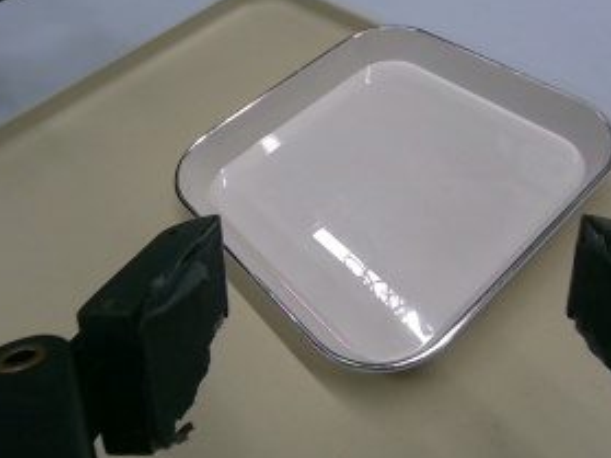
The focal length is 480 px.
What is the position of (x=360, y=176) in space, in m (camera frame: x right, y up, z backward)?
(0.026, 0.025, -0.221)

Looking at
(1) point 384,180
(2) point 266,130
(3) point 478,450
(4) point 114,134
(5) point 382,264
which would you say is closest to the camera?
(3) point 478,450

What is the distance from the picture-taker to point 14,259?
24.7cm

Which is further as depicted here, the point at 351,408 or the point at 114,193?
the point at 114,193

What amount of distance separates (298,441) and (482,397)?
63mm

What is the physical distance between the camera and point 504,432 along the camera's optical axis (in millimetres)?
145

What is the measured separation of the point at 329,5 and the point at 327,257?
0.18 meters

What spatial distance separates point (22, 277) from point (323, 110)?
0.545 ft

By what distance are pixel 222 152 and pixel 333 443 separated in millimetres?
144

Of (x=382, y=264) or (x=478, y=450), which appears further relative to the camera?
(x=382, y=264)

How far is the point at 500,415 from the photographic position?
5.83 inches

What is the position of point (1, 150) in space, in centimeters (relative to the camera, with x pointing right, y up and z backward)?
(-17.9, 4.7, -30.1)

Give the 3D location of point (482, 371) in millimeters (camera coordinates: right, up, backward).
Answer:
(60, -48, -157)

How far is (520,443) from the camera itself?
5.59 inches

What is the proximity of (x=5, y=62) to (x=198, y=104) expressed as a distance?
0.630ft

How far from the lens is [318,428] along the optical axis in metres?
0.16

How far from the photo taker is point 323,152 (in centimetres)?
23.7

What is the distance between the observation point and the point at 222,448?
0.553ft

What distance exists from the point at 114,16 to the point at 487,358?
14.64 inches

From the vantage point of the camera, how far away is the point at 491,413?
14.9cm

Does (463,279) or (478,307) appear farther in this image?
(463,279)

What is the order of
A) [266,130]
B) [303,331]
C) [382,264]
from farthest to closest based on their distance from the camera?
[266,130] > [382,264] > [303,331]

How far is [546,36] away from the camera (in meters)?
0.25
